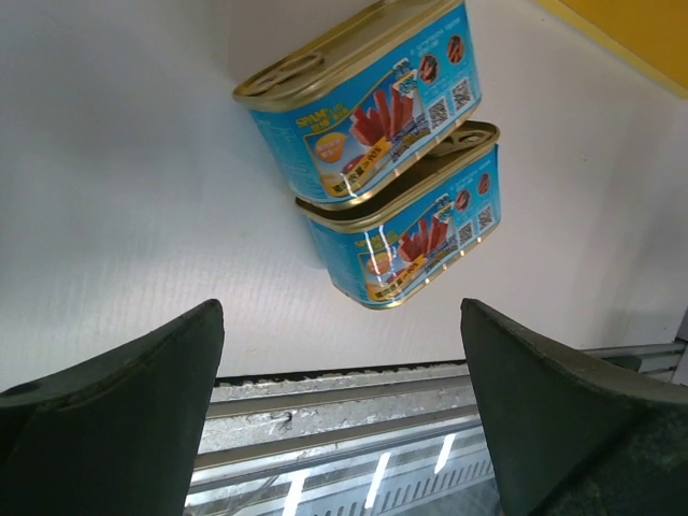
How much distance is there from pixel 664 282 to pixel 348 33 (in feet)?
1.86

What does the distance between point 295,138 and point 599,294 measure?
413mm

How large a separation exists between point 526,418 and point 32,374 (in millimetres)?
176

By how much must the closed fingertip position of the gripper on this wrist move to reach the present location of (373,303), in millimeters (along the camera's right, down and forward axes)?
(14, 2, 42)

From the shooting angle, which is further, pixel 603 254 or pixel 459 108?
pixel 603 254

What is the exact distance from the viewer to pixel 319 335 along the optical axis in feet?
0.78

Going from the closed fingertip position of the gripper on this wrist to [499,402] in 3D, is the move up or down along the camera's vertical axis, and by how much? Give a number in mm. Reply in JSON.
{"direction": "down", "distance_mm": 20}

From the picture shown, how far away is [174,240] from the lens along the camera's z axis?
0.577ft

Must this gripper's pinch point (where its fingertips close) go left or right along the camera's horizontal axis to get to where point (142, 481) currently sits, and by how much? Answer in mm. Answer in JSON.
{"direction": "left", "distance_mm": 42}

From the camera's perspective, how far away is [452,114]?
17.5 centimetres

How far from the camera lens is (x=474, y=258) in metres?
0.30

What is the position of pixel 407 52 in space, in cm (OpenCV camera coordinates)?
(2.2, -7.5, 15.2)

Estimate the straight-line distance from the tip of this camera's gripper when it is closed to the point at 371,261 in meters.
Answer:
0.04

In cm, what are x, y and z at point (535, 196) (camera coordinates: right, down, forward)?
(14.4, -4.8, 31.8)

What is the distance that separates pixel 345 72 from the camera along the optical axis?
0.14 meters

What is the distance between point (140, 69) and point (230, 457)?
19.3 centimetres

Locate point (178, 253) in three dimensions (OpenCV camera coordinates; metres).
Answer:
(-0.072, -0.002, 0.179)

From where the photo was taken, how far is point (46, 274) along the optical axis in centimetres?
15.3

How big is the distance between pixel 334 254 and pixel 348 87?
0.238 feet

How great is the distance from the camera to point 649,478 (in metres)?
0.06

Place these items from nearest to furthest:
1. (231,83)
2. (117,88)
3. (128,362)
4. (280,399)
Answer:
(128,362)
(117,88)
(231,83)
(280,399)

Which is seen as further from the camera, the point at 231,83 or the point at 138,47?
the point at 231,83

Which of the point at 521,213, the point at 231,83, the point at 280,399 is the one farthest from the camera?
the point at 521,213

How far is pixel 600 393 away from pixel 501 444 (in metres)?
0.05

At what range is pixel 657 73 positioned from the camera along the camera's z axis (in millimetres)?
351

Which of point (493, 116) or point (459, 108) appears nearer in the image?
point (459, 108)

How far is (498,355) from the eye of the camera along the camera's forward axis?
114 mm
